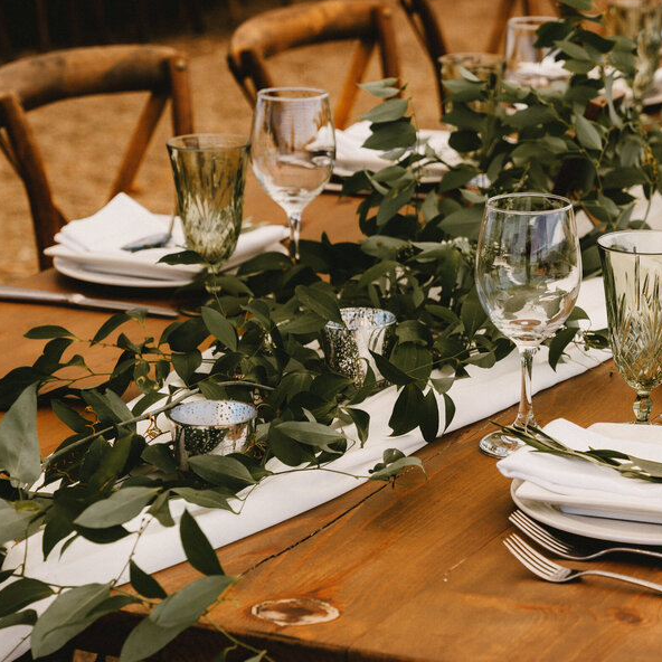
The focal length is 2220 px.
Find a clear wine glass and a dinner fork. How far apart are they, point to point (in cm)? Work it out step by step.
Clear wine glass: at (527, 281), depth ≈ 172.5 cm
Dinner fork: at (635, 551), depth ≈ 160.1 cm
Offset in the image plane ≈ 20.7 cm
Depth offset = 172.5 - 160.1 = 12.4 cm
Distance = sqrt(offset in the image plane^2 + depth offset^2) = sqrt(20.7^2 + 12.4^2) = 24.1 cm
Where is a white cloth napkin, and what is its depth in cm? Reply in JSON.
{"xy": [650, 494], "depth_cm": 162.2}
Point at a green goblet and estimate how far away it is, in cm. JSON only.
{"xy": [644, 305], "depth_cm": 173.8}
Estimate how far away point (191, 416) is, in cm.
171.0
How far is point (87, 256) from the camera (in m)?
2.298
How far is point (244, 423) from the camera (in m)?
1.717
